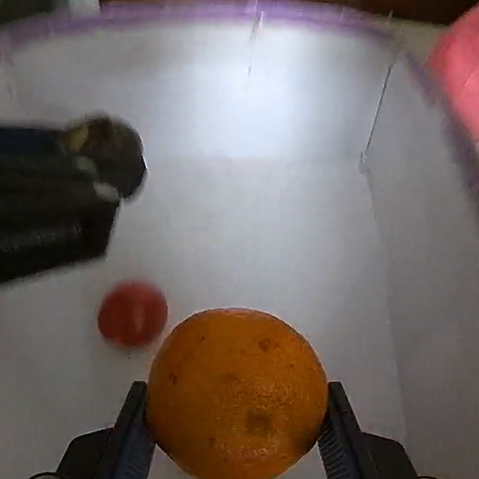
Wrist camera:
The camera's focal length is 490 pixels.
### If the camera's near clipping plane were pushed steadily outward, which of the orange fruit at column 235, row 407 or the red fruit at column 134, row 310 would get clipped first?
The orange fruit.

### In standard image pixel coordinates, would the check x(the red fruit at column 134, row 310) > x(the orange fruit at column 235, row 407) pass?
No.

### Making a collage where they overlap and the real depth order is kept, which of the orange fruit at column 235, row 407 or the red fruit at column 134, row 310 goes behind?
The red fruit.

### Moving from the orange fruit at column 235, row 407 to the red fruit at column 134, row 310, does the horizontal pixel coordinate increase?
No.

